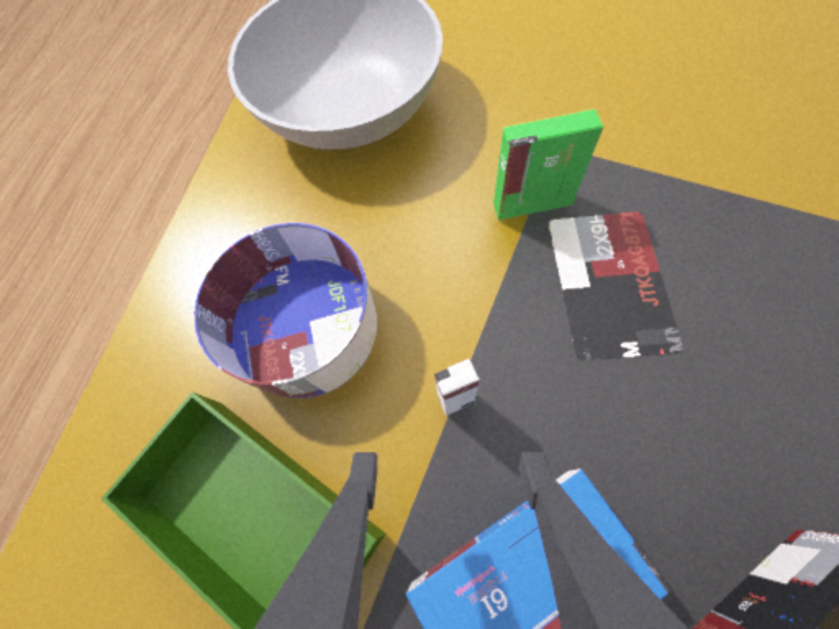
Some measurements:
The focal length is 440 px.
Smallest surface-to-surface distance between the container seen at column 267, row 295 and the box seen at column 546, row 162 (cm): 8.6
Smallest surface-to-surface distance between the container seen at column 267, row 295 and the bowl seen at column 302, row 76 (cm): 5.8
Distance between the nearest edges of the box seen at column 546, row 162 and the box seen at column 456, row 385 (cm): 10.3
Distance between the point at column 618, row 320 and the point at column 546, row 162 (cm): 9.1
